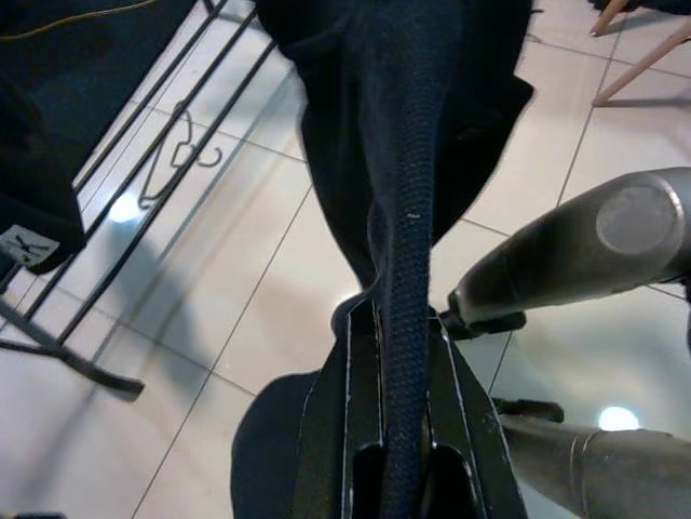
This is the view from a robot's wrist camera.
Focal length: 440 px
(1) Given 20 inches, is the surface at (632, 20) nearer the camera than that?
1: No
2: Yes
Solution: 1: No
(2) Given 1.4 inches, is the surface at (465, 423) nearer the camera than that?
1: No
2: Yes
Solution: 1: No
(3) Given 8 inches, is the surface at (444, 24) nearer the camera than that?
1: No
2: Yes
Solution: 2: Yes
(4) Given 20 inches, is the surface at (255, 144) nearer the camera than that?
1: Yes
2: No
Solution: 2: No
(5) Given 1.9 inches, is the surface at (394, 48) nearer the camera than that?
1: Yes
2: No
Solution: 2: No
(6) Given 80 inches, is the surface at (674, 38) nearer the camera than that?
1: No
2: Yes
Solution: 2: Yes
(7) How far into the scene is the surface at (597, 226), counting from the camera?
1: 14.2 inches
2: 26.1 inches
3: 7.7 inches
4: 48.0 inches
Solution: 1: 14.2 inches
(8) How much is the distance from the surface at (674, 38) to the surface at (444, 24)?
1: 7.3 inches
2: 13.1 inches
3: 42.3 inches
4: 23.5 inches
Solution: 3: 42.3 inches
